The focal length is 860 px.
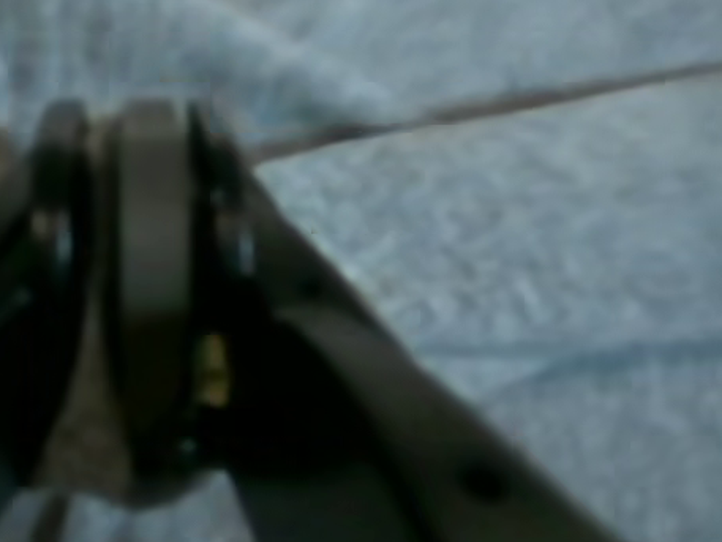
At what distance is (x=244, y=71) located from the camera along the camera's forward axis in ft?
0.57

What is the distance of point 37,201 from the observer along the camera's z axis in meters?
0.10

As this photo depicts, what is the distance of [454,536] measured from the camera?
65 mm

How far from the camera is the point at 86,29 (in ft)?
0.53

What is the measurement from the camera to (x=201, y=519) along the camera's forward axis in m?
0.16
